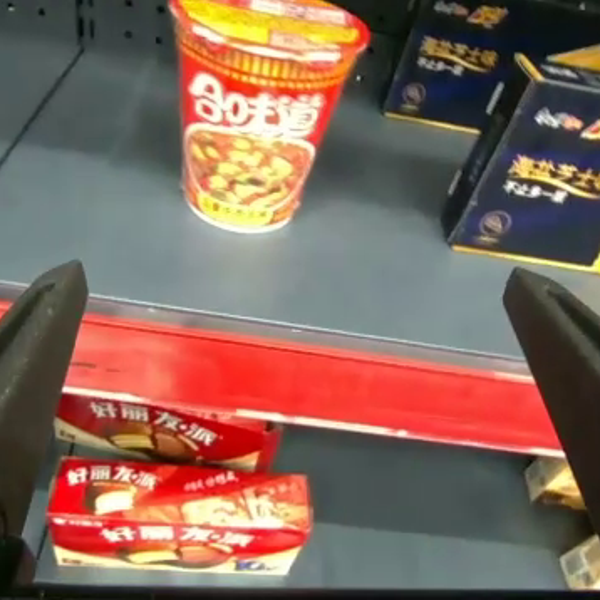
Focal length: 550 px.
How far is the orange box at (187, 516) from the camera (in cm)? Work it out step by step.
Physical size ~ 25.0 cm
Edge pixels: (49, 510), (310, 522)
Size in the image = sqrt((310 - 49)**2 + (522 - 510)**2) = 261 px
Depth = focal length * physical size / size in the image = 550 * 25.0 / 261 = 52.7 cm
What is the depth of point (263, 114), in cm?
26.0
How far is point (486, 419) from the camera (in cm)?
29.0
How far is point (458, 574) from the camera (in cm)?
66.5
